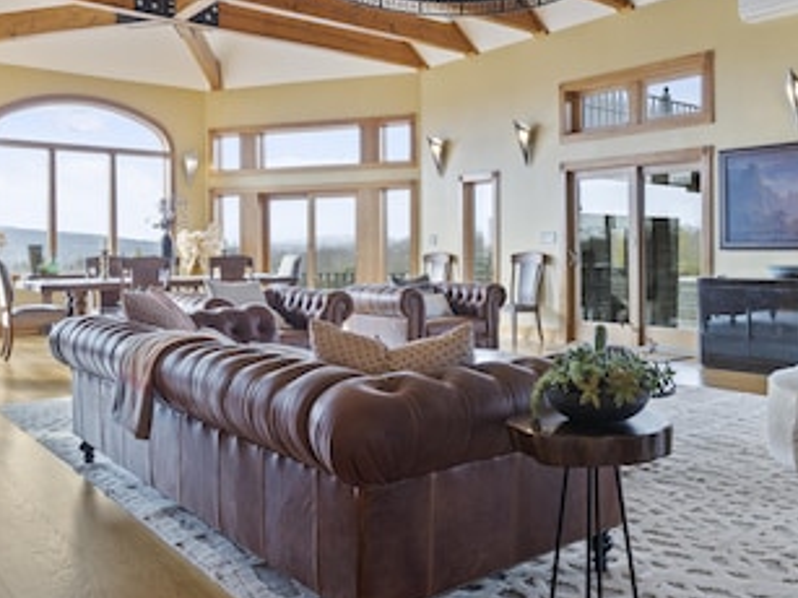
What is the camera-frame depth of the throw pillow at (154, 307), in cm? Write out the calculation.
Edges: (122, 312), (190, 315)
Physical size parallel to the image plane ≈ 34.3 cm
Size in pixels = √((190 - 122)² + (315 - 312)²) = 68 px
Focal length ≈ 790 px
Distance = focal length × physical size / size in pixels = 790 × 34.3 / 68 = 398.5 cm
